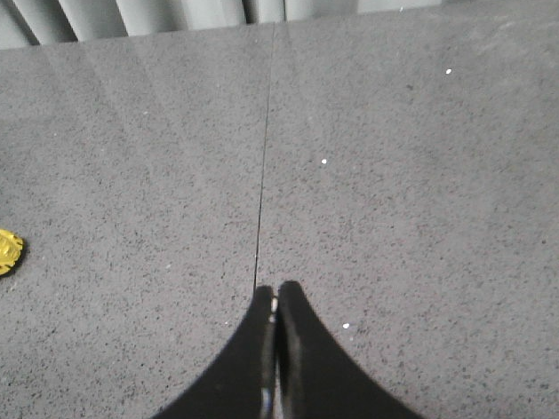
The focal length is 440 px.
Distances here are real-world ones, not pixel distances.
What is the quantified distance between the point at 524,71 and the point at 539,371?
0.35 meters

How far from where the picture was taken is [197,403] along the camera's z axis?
6.5cm

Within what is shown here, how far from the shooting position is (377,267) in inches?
14.30

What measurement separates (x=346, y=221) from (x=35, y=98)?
1.520ft

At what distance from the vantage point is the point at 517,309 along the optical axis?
1.076 feet

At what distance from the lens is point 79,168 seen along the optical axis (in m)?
0.49

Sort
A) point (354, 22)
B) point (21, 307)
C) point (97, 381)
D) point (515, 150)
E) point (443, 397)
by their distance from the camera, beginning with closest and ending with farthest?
point (443, 397), point (97, 381), point (21, 307), point (515, 150), point (354, 22)

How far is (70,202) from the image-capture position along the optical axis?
454 mm

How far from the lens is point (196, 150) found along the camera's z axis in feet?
1.58

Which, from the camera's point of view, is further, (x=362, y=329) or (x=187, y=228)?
(x=187, y=228)

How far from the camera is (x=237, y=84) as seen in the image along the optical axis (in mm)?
552

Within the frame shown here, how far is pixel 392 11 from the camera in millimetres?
620

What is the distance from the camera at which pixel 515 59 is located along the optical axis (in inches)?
20.32

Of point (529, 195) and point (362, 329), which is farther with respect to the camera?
point (529, 195)

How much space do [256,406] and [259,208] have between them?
356 mm

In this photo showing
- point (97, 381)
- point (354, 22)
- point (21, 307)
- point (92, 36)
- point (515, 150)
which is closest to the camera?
point (97, 381)

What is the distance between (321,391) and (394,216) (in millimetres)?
341

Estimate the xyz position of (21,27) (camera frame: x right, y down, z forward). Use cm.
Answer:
(-39.8, -28.2, 67.0)

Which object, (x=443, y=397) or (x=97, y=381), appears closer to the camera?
(x=443, y=397)

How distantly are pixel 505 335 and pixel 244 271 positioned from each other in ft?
0.66

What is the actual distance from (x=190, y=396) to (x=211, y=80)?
21.30 inches

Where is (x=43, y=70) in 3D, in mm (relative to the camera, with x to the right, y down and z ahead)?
(-342, -202, 633)

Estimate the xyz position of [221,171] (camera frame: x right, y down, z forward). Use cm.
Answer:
(-6.1, -4.0, 45.7)
